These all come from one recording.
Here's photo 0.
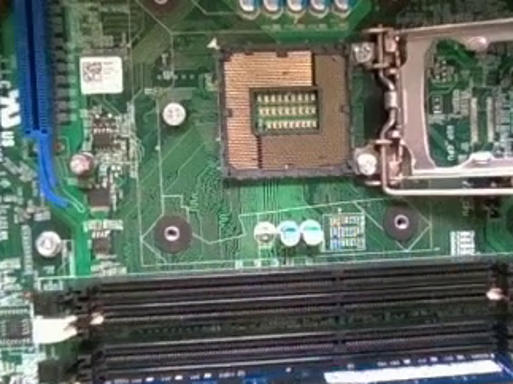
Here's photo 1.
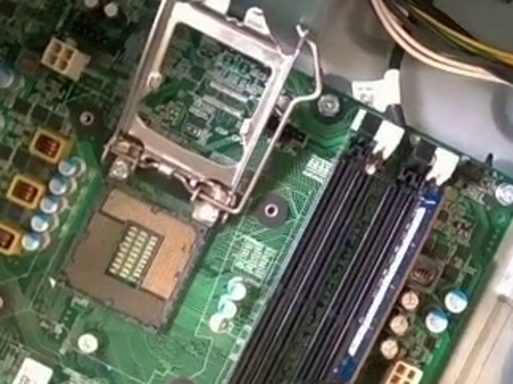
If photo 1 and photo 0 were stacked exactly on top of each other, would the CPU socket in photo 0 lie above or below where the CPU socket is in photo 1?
above
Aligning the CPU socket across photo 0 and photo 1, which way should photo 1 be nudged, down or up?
up
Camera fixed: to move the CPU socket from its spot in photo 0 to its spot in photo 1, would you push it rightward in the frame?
no
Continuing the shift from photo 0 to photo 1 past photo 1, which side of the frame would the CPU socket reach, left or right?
left
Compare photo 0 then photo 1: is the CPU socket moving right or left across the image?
left
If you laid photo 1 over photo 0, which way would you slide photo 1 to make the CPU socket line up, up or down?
up
